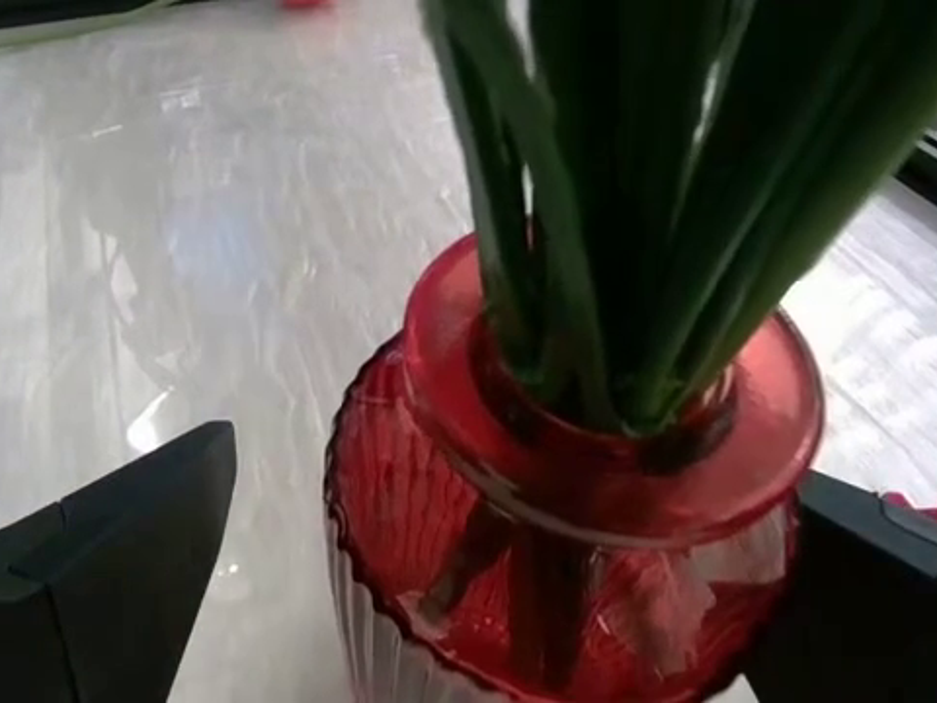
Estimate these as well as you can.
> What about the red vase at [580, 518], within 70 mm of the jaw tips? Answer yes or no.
Yes
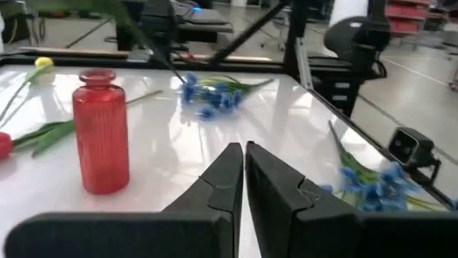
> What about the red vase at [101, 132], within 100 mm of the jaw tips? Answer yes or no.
No
